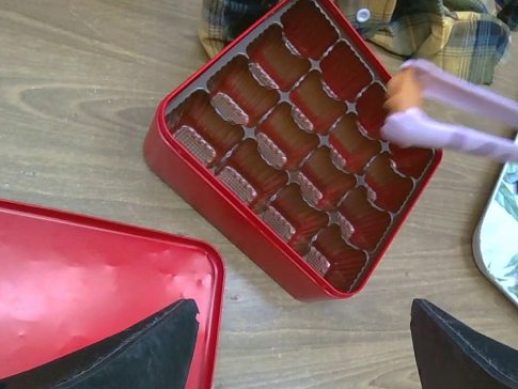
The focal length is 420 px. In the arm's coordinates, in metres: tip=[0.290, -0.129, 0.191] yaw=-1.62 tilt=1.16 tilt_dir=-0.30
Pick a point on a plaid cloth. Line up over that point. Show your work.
Plaid cloth: at (457, 31)
Spot straight below the gripper: (187, 329)
Gap right in the picture ≈ 0.230 m
Gap up in the picture ≈ 0.296 m
Picture right, in the arm's axes = (cos(yaw), sin(yaw)) = (cos(-1.62), sin(-1.62)) = (-0.049, -0.999)
Picture up, in the arm's axes = (-sin(yaw), cos(yaw)) = (0.999, -0.049)
Move = gap right × picture right + gap up × picture up = 0.230 × (-0.049, -0.999) + 0.296 × (0.999, -0.049) = (0.284, -0.244) m
Goal = tip + move = (0.290, -0.129) + (0.284, -0.244) = (0.574, -0.373) m
Distance to move = √(0.284² + (-0.244)²) = 0.374 m
Lined up before the move (within 0.02 m)? 0.374 ≥ 0.02, so no
